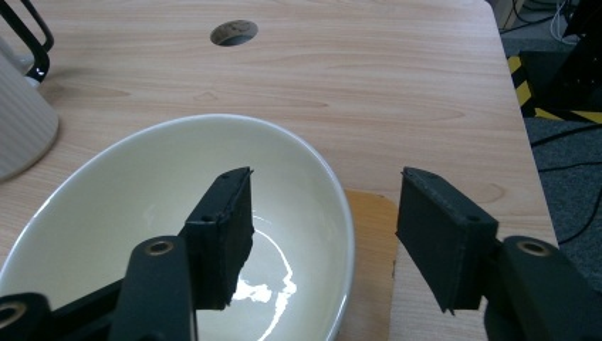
The camera is separated from the spot at (291, 313) by 150 millimetres.
From the camera, the spot at (104, 73) is more distant than the spot at (95, 139) by 54 millimetres.
Of the spot at (456, 247) and the spot at (294, 206), the lower depth value goes to the spot at (456, 247).
Relative to the camera, the spot at (182, 202) sits at a depth of 161 millimetres.
The spot at (531, 107) is at a depth of 1004 millimetres.
From the spot at (104, 73) to the spot at (291, 313) it is 285 millimetres.
